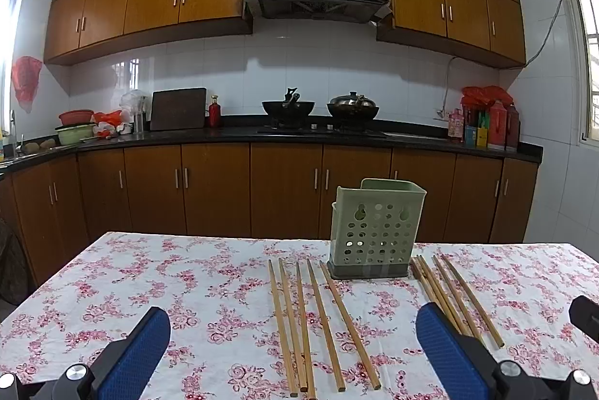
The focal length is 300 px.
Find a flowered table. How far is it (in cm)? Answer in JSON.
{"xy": [198, 295], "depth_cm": 39.3}
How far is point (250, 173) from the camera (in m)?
1.560
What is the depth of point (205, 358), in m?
0.282
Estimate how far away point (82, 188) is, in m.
1.555
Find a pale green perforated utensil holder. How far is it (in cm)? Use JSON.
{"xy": [373, 229], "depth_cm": 42.3}
